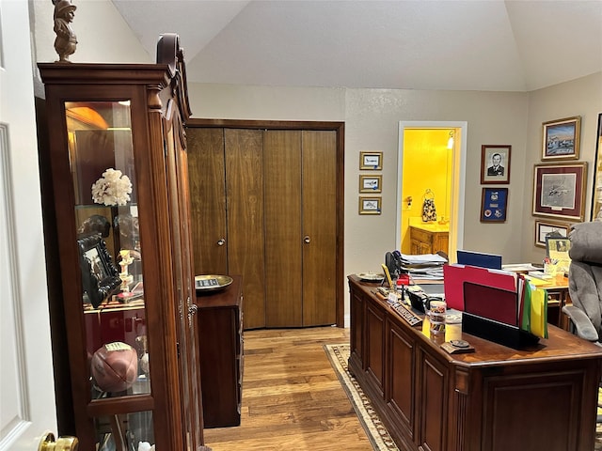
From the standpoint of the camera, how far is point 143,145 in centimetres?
114

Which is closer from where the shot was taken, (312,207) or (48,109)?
(48,109)

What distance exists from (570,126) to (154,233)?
3.96 m

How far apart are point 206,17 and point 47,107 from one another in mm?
2295

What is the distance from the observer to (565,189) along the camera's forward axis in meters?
3.77

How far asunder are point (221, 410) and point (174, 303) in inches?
62.5

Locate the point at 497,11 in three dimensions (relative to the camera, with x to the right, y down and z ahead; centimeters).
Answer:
(168, -183, 348)

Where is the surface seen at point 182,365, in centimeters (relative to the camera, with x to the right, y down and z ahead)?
(-43, 51, 147)

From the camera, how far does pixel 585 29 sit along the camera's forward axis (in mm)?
3146

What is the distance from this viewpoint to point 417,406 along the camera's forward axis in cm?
204

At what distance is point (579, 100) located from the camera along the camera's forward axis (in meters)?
3.62

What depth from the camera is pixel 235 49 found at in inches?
142

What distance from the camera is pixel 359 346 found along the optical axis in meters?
3.04

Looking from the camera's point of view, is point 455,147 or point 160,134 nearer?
point 160,134

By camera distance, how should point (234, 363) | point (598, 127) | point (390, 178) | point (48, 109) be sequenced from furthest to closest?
point (390, 178)
point (598, 127)
point (234, 363)
point (48, 109)

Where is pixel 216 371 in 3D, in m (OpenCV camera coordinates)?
(-0.52, 0.91, 2.51)

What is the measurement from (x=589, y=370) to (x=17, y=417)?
6.59 feet

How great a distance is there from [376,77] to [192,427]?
11.3 ft

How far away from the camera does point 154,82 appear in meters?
1.12

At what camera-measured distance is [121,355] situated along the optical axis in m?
1.23

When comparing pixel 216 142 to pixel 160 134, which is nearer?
pixel 160 134

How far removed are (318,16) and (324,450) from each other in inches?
127

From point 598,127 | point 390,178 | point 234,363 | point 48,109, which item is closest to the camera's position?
point 48,109
